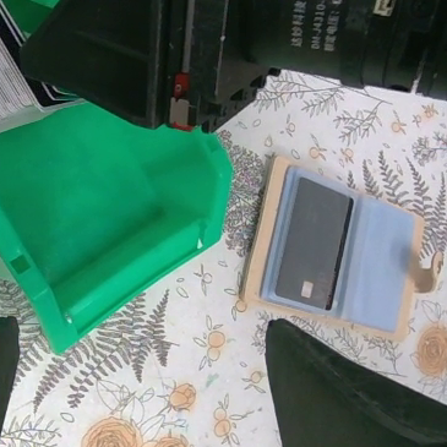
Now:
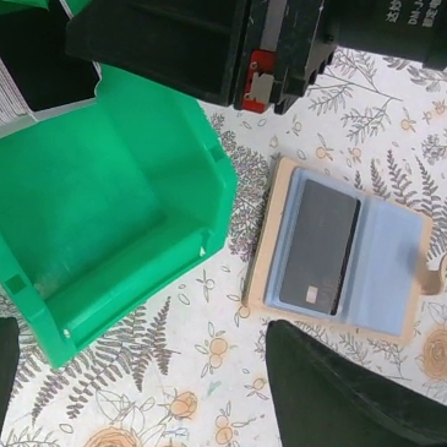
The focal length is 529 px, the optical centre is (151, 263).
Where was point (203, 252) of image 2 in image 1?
[201, 244]
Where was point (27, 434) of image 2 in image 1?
[29, 422]
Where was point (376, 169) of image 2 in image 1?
[368, 169]
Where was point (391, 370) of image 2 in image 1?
[386, 366]
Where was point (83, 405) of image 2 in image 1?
[84, 395]
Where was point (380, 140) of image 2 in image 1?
[371, 141]
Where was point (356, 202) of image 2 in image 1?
[349, 201]
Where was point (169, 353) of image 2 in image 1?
[168, 345]
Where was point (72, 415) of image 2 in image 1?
[73, 404]
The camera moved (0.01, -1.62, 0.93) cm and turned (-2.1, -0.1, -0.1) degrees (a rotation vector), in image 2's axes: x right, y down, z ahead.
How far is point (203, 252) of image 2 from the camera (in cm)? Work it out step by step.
In image 1: (201, 244)
Lens distortion: small
With the camera's turn undone = (201, 244) rotated by (2.1, 0.1, 0.1) degrees = (202, 225)
Parallax in y = 225 - 252 = -27 px
Pixels from centre = 225 - 263 = -38 px
Depth = (focal length * move down - pixels from centre * move ahead) / parallax = (529 * (-1.62) - (-38) * 0.93) / (-27) = (-856.98 - (-35.34)) / (-27) = -821.64 / (-27) = 30.4 cm
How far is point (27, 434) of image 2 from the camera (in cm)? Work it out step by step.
In image 1: (29, 422)
Lens distortion: small
With the camera's turn undone = (29, 422) rotated by (2.1, 0.1, 0.1) degrees = (31, 401)
Parallax in y = 401 - 434 = -33 px
Pixels from centre = 401 - 263 = 138 px
Depth = (focal length * move down - pixels from centre * move ahead) / parallax = (529 * (-1.62) - 138 * 0.93) / (-33) = (-856.98 - 128.34) / (-33) = -985.32 / (-33) = 29.9 cm
